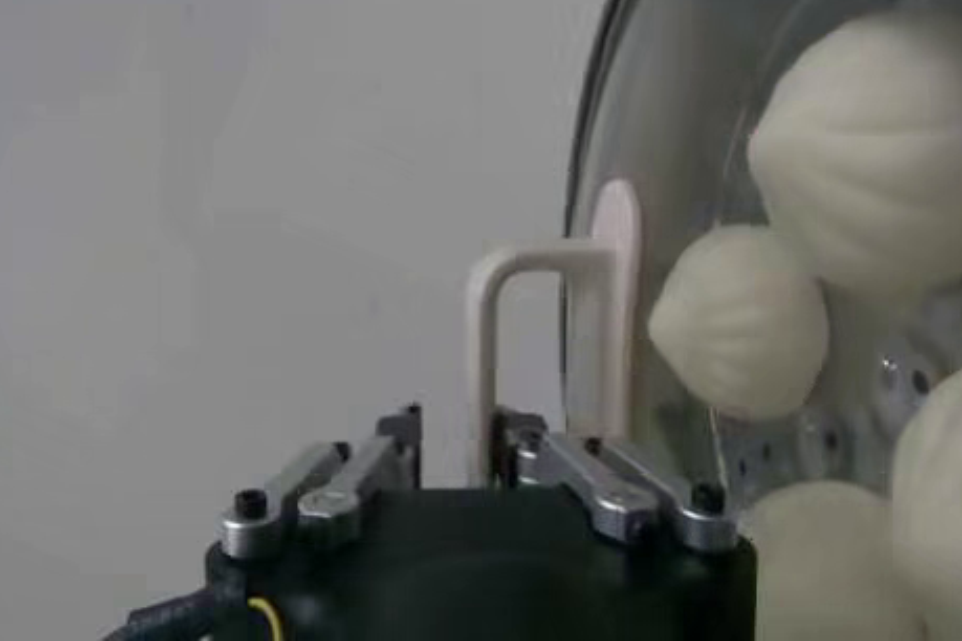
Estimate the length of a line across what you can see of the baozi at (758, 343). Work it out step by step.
Physical span ≈ 7.0 cm
Edge pixels: (683, 252), (804, 399)
Apparent span = √((804 − 683)² + (399 − 252)²) = 190 px
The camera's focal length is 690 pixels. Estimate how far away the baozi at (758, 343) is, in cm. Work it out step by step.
Distance from the camera = focal length × physical span ÷ apparent span = 690 × 7.0 ÷ 190 = 25.4 cm
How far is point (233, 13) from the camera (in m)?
0.503
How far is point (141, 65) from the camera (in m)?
0.503
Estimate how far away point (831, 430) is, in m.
0.242
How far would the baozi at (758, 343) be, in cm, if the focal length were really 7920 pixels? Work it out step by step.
Distance from the camera = focal length × physical span ÷ apparent span = 7920 × 7.0 ÷ 190 = 291.8 cm
